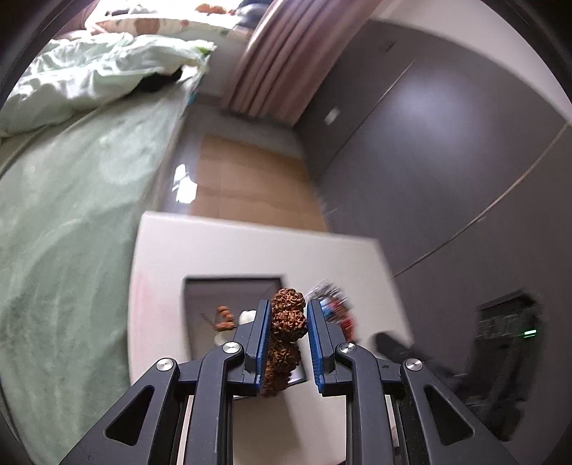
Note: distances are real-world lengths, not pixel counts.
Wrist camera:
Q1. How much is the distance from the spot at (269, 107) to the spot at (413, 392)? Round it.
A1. Straight line: 66 inches.

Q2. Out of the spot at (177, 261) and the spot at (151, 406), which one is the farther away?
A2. The spot at (177, 261) is the more distant one.

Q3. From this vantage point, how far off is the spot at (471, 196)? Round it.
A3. I'd estimate 20 inches.

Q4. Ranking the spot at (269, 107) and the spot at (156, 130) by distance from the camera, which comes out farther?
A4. It would be the spot at (269, 107).

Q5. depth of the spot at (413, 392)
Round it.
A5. 2 inches or so.

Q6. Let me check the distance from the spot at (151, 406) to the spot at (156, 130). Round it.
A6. ~19 inches

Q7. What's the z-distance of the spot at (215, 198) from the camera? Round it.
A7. Around 35 inches.

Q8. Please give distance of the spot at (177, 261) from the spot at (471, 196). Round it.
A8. It's about 31 inches.

